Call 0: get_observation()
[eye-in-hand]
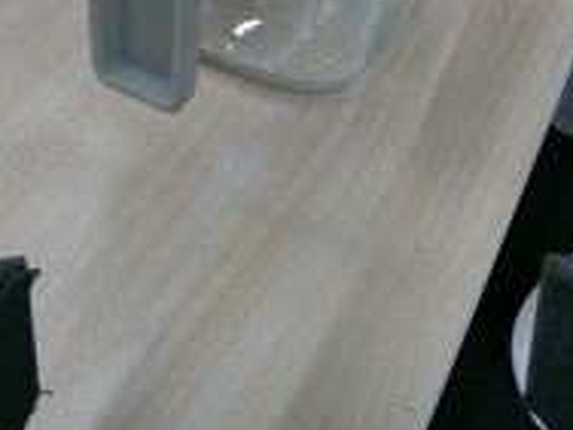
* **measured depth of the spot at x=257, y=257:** 147 mm
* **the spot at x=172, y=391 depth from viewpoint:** 127 mm
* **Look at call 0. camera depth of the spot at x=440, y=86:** 186 mm
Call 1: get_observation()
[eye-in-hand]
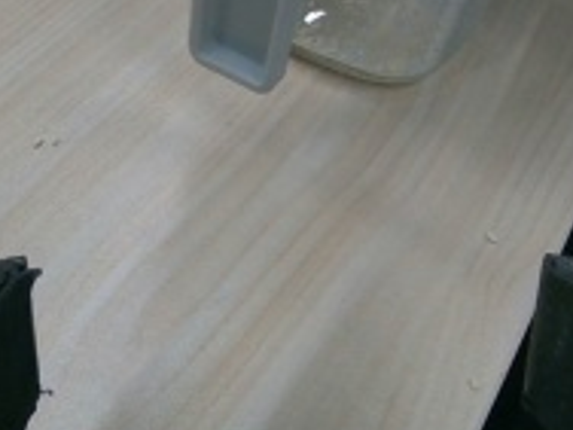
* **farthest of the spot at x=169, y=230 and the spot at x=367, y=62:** the spot at x=367, y=62
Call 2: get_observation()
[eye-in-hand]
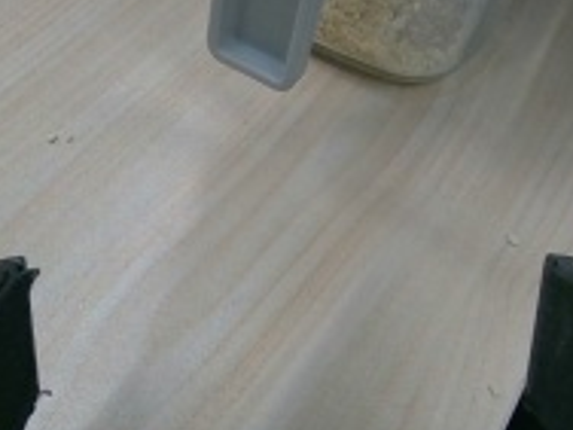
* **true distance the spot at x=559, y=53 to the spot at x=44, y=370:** 165 mm
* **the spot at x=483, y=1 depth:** 166 mm
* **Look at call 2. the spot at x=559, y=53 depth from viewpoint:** 200 mm
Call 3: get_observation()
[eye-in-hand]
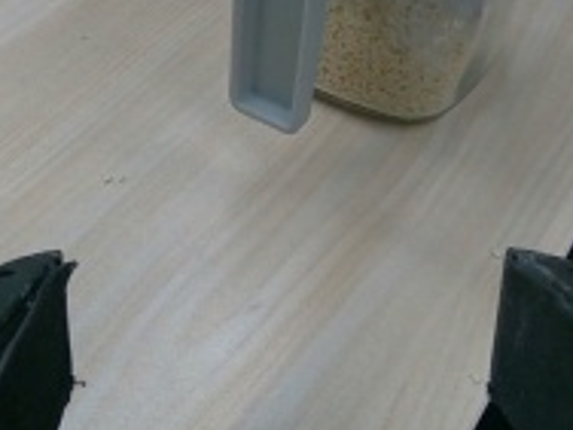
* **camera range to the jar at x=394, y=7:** 179 mm
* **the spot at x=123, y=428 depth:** 147 mm
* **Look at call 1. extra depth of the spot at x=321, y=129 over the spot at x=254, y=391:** 43 mm
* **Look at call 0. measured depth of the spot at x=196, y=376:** 129 mm
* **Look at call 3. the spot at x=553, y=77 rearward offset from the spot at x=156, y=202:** 42 mm
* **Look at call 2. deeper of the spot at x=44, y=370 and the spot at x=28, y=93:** the spot at x=28, y=93
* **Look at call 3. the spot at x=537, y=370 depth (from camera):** 91 mm
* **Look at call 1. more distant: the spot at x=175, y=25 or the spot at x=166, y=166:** the spot at x=175, y=25
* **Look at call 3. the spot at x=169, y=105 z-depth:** 212 mm
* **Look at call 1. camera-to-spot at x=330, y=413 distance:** 130 mm
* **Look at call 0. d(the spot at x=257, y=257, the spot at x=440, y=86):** 76 mm
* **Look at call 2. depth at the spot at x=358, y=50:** 174 mm
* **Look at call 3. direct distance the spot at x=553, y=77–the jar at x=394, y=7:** 79 mm
